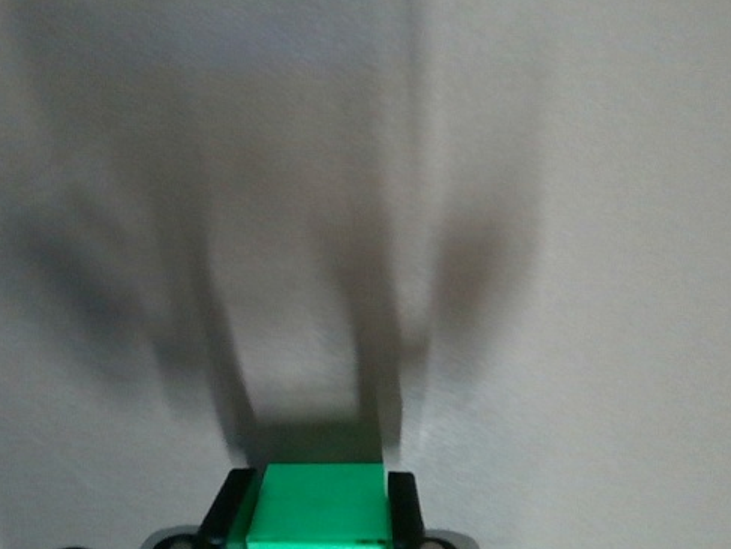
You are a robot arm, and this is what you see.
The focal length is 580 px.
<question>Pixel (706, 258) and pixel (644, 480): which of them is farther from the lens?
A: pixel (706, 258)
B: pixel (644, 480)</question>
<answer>B</answer>
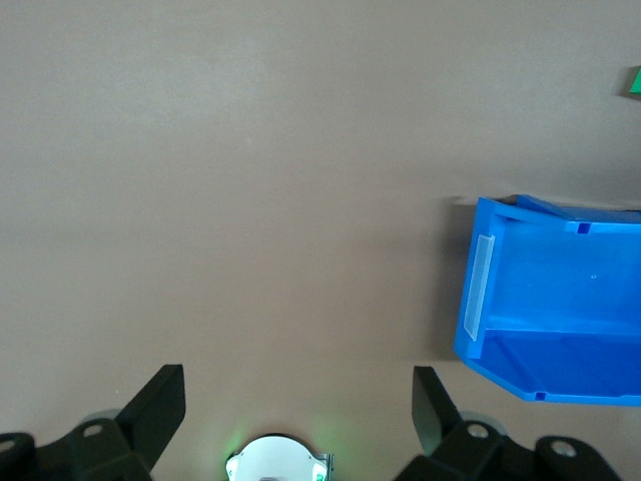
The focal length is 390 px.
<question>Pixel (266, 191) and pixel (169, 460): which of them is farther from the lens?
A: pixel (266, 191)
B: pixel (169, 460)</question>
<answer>B</answer>
